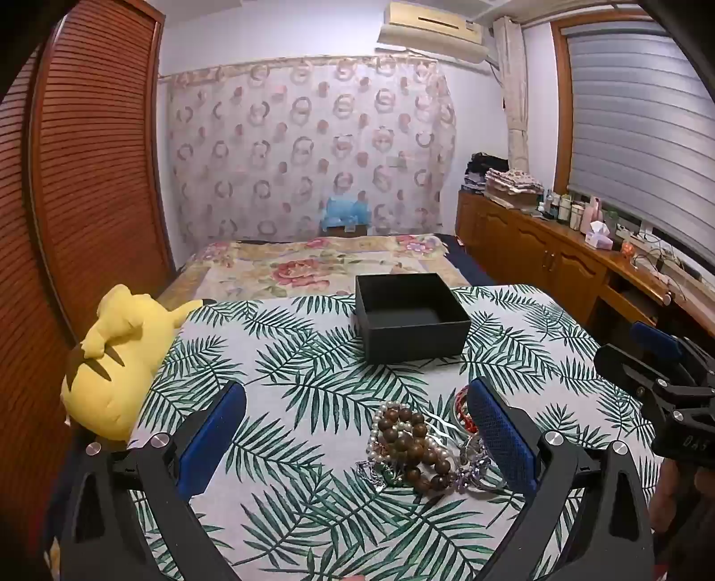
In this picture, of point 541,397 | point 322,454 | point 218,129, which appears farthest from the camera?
point 218,129

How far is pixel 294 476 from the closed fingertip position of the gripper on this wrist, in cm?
15.1

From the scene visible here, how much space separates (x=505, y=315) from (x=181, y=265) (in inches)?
98.56

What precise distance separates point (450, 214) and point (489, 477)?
2.373 m

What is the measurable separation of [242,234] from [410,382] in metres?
2.126

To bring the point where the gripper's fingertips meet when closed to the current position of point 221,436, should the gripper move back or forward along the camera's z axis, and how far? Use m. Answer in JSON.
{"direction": "back", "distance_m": 0.051}

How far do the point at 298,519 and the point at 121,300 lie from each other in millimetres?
627

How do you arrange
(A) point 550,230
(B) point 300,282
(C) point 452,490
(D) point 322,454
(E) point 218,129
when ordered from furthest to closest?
1. (E) point 218,129
2. (A) point 550,230
3. (B) point 300,282
4. (D) point 322,454
5. (C) point 452,490

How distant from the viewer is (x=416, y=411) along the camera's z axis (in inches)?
10.68

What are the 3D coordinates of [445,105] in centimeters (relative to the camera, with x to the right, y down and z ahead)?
(72.0, -161.6, 172.2)

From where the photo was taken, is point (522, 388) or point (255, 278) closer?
point (522, 388)

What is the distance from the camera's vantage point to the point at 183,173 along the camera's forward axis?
66.78 inches

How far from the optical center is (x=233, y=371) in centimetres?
31.2

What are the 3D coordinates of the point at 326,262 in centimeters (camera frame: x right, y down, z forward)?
(-14.7, -19.9, 129.6)

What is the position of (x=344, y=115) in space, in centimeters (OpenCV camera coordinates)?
(-9.5, -143.1, 172.2)

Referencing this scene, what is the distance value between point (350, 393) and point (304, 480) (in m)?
0.112

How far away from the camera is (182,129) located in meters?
1.505

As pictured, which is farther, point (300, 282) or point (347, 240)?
point (347, 240)

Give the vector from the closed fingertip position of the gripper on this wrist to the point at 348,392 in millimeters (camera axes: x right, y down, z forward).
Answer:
(-9, 63, 164)

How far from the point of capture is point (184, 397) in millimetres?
268

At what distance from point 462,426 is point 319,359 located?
188 millimetres

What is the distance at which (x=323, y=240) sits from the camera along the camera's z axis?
1.506 metres

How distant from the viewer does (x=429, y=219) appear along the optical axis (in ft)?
7.226

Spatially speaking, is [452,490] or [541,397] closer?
[452,490]

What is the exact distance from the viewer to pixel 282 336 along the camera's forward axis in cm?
37.3

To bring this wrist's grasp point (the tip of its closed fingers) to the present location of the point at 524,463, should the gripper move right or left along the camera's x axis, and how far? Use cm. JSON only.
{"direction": "right", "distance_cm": 4.8}

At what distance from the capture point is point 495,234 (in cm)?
174.4
